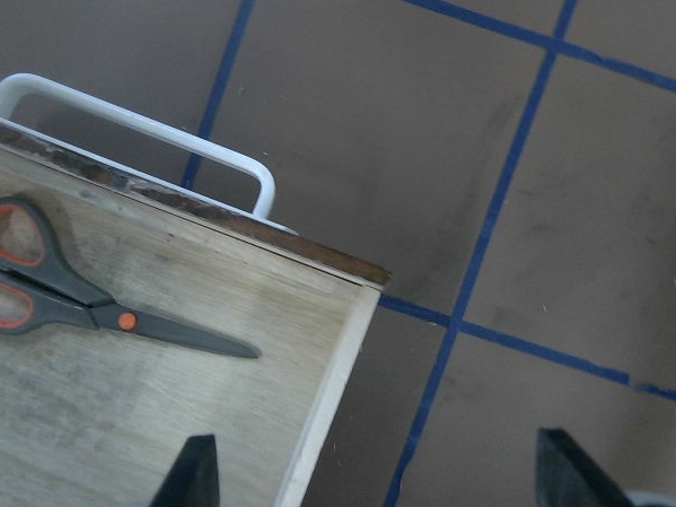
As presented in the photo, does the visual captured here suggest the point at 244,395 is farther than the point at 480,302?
No

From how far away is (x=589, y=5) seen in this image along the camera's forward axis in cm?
41.5

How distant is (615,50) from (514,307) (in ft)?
0.722

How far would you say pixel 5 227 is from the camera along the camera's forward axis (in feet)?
1.043

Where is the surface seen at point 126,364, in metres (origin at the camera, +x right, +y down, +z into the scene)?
(-0.128, 0.067, 0.316)

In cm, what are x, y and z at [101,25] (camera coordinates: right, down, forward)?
(-18.9, -18.2, 41.5)

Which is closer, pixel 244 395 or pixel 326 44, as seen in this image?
pixel 244 395

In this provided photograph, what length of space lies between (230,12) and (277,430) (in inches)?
12.51

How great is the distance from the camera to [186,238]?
323mm

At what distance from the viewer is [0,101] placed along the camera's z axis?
286mm

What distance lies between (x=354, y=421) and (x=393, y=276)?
0.412 feet

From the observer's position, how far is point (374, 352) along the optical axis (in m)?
0.433

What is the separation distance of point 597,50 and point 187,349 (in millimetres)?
383

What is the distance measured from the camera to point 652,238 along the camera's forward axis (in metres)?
0.427

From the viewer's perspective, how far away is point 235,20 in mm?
415

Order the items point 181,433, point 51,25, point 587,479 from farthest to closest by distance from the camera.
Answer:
point 51,25
point 181,433
point 587,479

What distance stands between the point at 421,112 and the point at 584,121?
0.130 meters

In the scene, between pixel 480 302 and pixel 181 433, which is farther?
pixel 480 302

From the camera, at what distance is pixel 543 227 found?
42.6 cm

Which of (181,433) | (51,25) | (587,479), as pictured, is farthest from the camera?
(51,25)

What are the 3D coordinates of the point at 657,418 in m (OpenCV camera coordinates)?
(0.266, 0.137, 0.437)

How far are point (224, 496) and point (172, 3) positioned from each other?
36.4 centimetres

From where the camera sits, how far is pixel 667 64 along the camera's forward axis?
418mm
